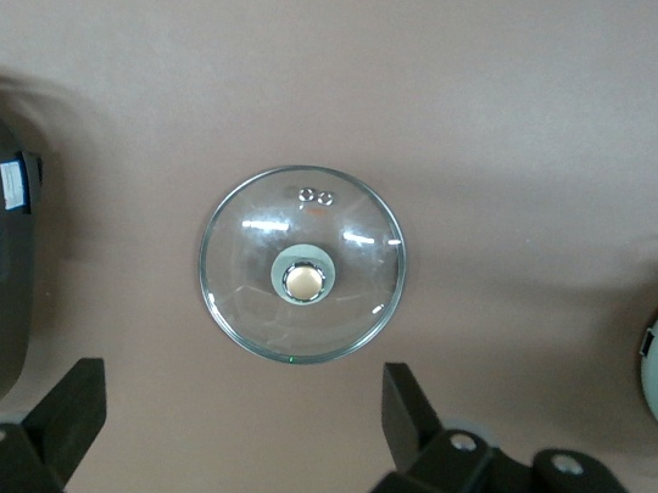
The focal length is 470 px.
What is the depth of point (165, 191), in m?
0.540
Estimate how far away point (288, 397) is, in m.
0.584
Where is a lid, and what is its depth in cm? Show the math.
Position in the image: (304, 250)
Opposite edges: (200, 264), (405, 264)
Apparent span = 405 − 200 = 205 px
Actual span ≈ 24.0 cm
Depth = focal length × actual span / apparent span = 470 × 24.0 / 205 = 55.0 cm
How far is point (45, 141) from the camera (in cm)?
53.1
